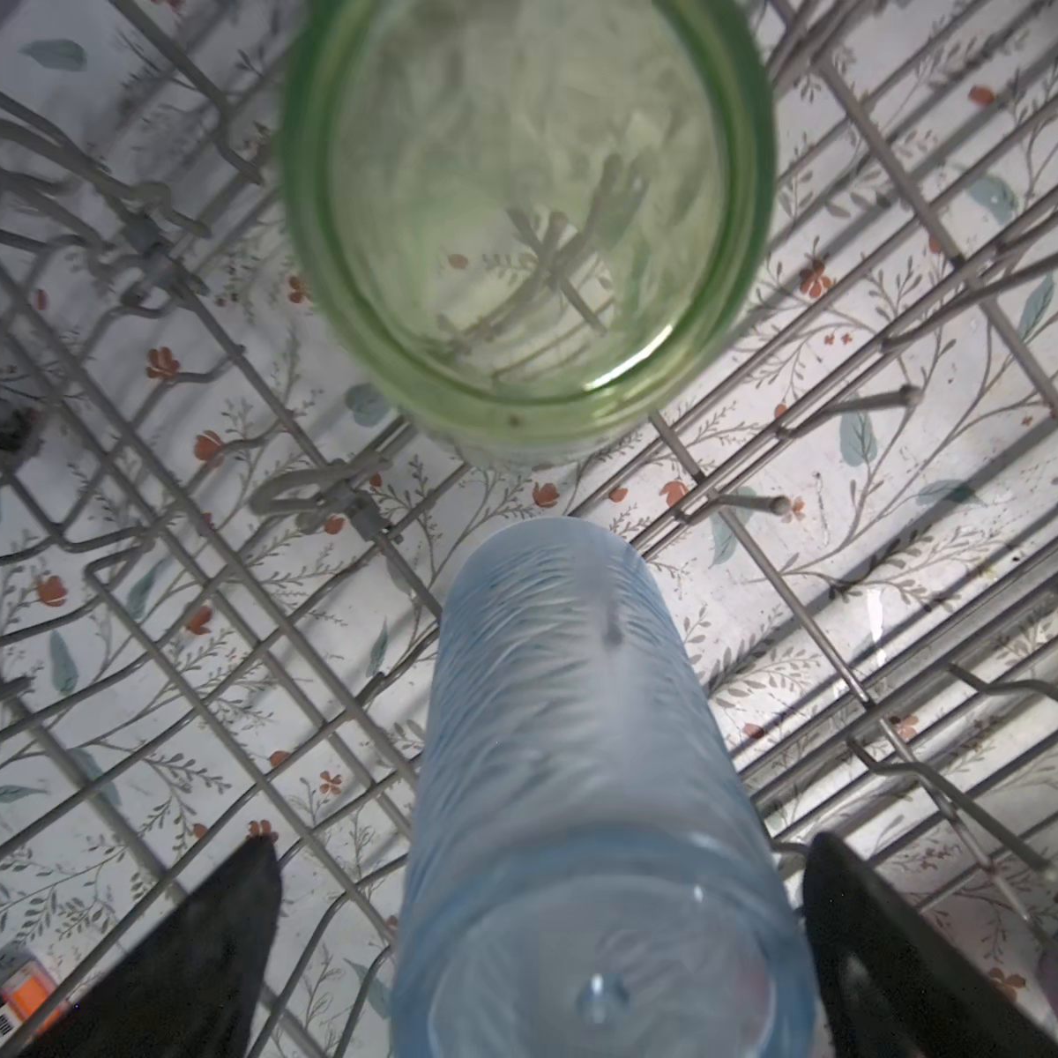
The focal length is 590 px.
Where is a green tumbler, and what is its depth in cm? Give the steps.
Location: (526, 210)
Endpoints: (288, 228), (768, 228)
Apparent span = 768 - 288 = 480 px
Physical span ~ 6.1 cm
Depth = focal length * physical span / apparent span = 590 * 6.1 / 480 = 7.5 cm
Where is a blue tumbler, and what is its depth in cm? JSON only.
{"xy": [572, 715], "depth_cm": 11.4}
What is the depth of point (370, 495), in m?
0.266
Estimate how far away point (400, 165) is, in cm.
7.1
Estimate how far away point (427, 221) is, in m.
0.072
